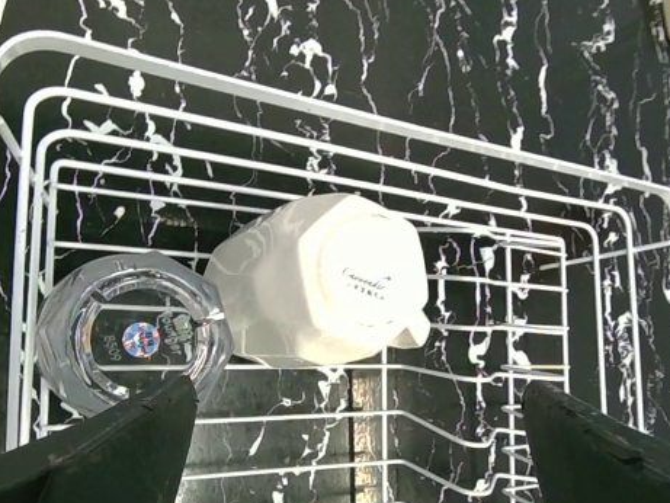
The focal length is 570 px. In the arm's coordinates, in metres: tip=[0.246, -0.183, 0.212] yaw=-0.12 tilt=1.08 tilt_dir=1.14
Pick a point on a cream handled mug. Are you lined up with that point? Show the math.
Cream handled mug: at (323, 281)
Spot straight below the gripper: (185, 391)
Offset right in the picture ≈ 0.019 m
Offset up in the picture ≈ 0.044 m
Picture right, in the arm's axes = (cos(yaw), sin(yaw)) = (cos(-0.12), sin(-0.12)) = (0.993, -0.120)
Picture up, in the arm's axes = (-sin(yaw), cos(yaw)) = (0.120, 0.993)
Move = offset right × picture right + offset up × picture up = 0.019 × (0.993, -0.120) + 0.044 × (0.120, 0.993) = (0.024, 0.041) m
Target = tip + move = (0.246, -0.183) + (0.024, 0.041) = (0.270, -0.142) m
Distance to move = √(0.024² + 0.041²) = 0.048 m
Lined up (within 0.02 m)? 0.048 ≥ 0.02, so no
